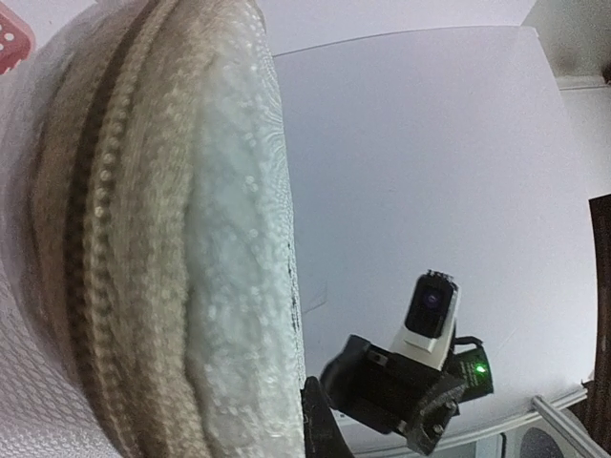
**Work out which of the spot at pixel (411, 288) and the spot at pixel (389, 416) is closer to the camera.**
The spot at pixel (389, 416) is in front.

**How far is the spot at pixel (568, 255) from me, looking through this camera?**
63.3 cm, roughly.

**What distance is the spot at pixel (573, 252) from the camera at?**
63.0 cm or so.

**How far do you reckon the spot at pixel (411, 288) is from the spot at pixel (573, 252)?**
Just about 46.4 cm.

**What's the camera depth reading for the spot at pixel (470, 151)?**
The spot at pixel (470, 151) sits about 68.6 cm away.

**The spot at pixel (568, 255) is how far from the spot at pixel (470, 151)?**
38.5 cm

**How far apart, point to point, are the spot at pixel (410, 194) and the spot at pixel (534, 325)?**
Around 47.3 cm, point to point.

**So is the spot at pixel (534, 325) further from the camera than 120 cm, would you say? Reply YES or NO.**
NO

